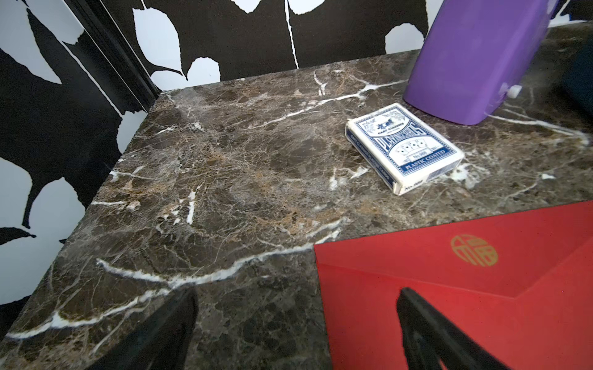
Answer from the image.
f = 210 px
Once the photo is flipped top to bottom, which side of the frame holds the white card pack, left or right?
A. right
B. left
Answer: A
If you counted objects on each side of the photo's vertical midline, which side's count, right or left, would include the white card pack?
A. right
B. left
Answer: A
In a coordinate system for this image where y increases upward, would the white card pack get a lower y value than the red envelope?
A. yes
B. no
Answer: B
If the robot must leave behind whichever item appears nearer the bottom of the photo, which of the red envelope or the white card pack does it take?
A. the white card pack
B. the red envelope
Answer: A
